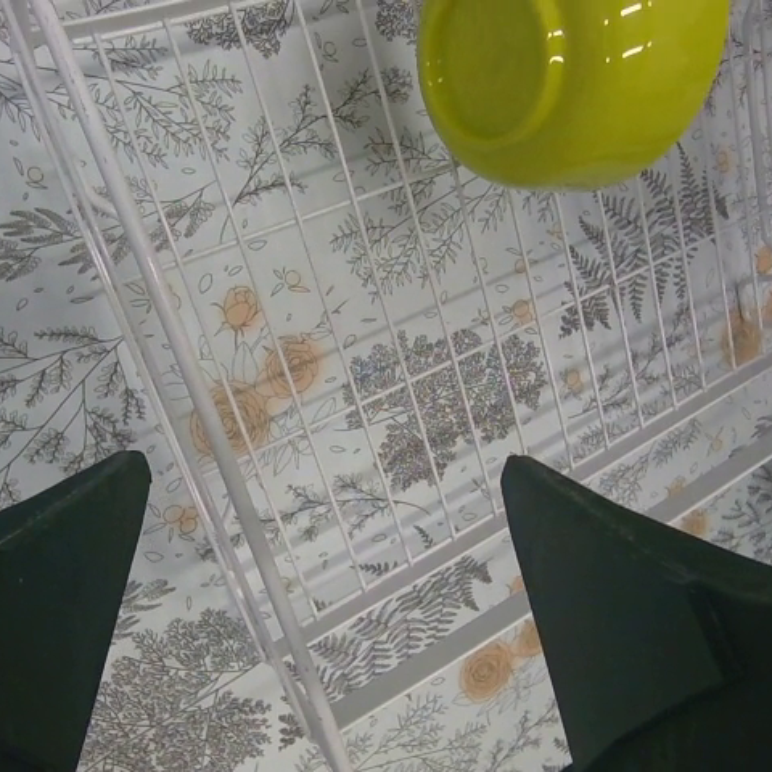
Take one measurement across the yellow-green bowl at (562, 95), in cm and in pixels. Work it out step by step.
True span ≈ 9.6 cm
Edge pixels: (423, 94), (706, 94)
Span in the image = 706 − 423 = 283 px
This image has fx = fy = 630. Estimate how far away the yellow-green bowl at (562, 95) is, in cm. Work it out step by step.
Depth = focal length × true span / span in the image = 630 × 9.6 / 283 = 21.4 cm
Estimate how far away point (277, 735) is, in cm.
34.8
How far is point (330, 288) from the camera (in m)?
0.32
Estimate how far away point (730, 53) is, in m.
0.39
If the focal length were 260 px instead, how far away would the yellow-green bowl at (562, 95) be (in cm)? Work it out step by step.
Depth = focal length × true span / span in the image = 260 × 9.6 / 283 = 8.8 cm
